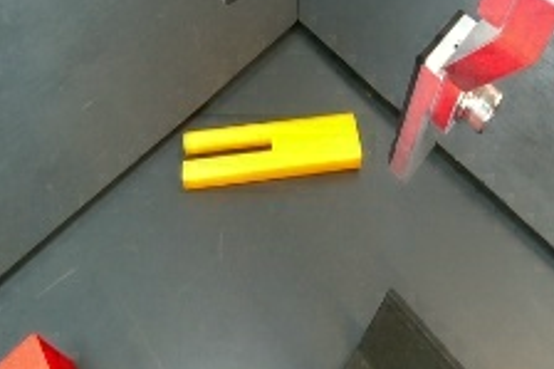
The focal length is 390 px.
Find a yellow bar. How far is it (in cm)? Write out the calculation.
Position in the image: (320, 144)
Edge pixels: (183, 161), (360, 139)
Size in pixels = √((360 - 183)² + (161 - 139)²) = 178 px
Actual size ≈ 15.4 cm
Depth = focal length · actual size / size in pixels = 390 · 15.4 / 178 = 33.7 cm
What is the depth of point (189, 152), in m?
0.34
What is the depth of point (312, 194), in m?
0.33
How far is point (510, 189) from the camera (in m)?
0.31
